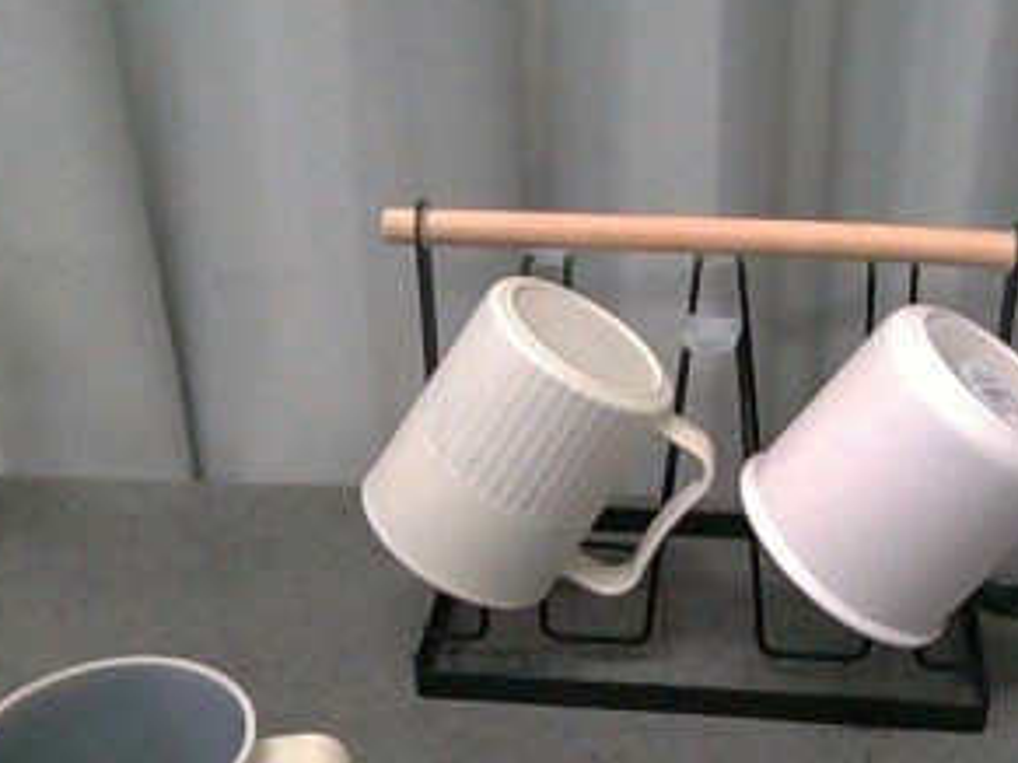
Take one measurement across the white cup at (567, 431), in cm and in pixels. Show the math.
Physical size ≈ 11.5 cm
Endpoints: (456, 593), (635, 334)
Apparent size = √((635 - 456)² + (593 - 334)²) = 315 px
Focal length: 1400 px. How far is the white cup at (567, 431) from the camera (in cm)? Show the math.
Depth = focal length × physical size / apparent size = 1400 × 11.5 / 315 = 51.1 cm
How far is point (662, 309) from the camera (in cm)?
56.7
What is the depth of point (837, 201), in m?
0.66
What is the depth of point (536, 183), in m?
0.65
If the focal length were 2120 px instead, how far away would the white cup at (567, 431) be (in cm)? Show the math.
Depth = focal length × physical size / apparent size = 2120 × 11.5 / 315 = 77.4 cm
